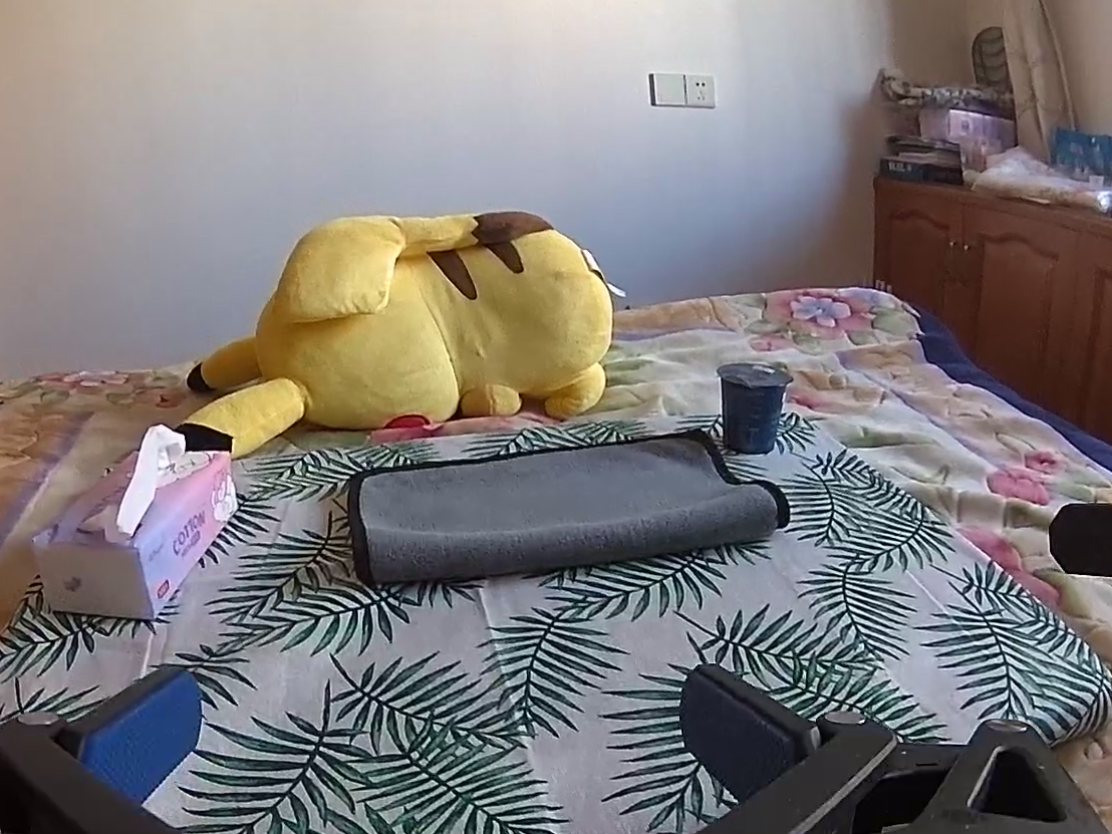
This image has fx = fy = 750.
**Question:** Which object has less sideways clearance from the picture's left border, the yellow plush toy or the dark blue cup?
**Answer:** the yellow plush toy

**Question:** If you covered the left half of this photo with your hand, would most of the dark blue cup still be visible?
**Answer:** yes

